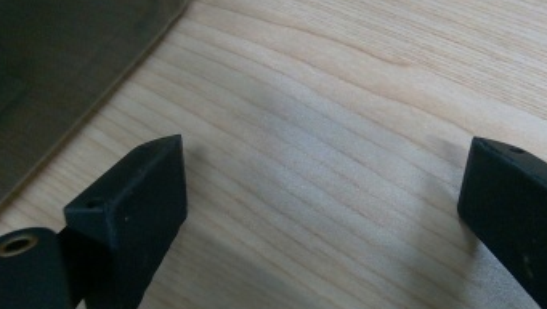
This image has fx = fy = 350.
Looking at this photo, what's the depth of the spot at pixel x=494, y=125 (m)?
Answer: ~0.110 metres
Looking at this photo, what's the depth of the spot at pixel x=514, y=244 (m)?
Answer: ~0.071 metres
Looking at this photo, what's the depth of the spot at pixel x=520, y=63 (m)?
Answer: ~0.121 metres
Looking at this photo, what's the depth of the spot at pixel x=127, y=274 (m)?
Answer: ~0.066 metres
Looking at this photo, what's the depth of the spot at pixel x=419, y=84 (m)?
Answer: ~0.119 metres
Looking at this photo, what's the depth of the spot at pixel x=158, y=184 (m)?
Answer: ~0.077 metres
